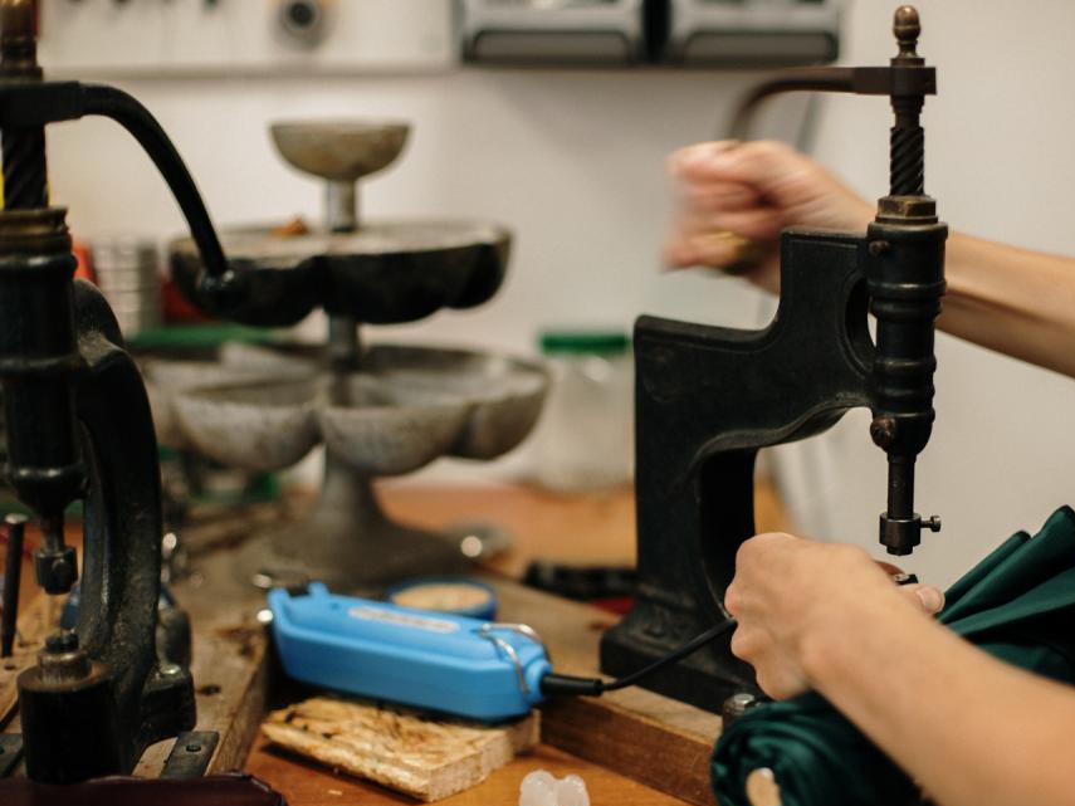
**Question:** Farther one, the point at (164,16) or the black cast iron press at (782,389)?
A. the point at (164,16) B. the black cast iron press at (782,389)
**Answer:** A

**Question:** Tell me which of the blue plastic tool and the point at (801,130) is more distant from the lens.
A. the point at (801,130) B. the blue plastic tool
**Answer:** A

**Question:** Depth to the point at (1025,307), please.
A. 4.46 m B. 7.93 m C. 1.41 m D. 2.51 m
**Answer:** C

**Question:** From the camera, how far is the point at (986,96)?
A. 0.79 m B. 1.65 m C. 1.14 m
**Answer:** B

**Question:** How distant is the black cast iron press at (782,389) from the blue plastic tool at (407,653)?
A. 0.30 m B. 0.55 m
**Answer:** A

